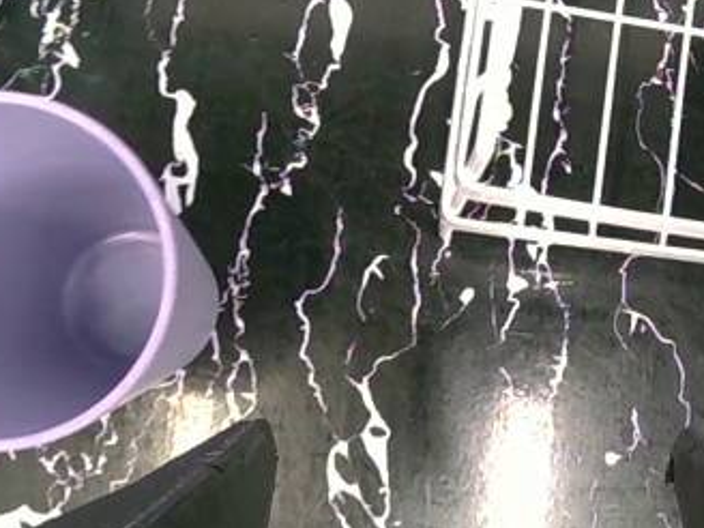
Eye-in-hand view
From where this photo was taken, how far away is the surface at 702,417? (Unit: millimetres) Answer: roughly 331 millimetres
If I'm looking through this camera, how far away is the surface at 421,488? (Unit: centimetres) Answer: roughly 33.2 centimetres
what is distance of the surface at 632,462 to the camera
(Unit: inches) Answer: roughly 13.0 inches
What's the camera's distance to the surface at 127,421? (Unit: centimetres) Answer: roughly 34.0 centimetres
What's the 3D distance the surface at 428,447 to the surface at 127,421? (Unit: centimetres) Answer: roughly 11.8 centimetres
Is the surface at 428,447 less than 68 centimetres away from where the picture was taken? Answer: yes
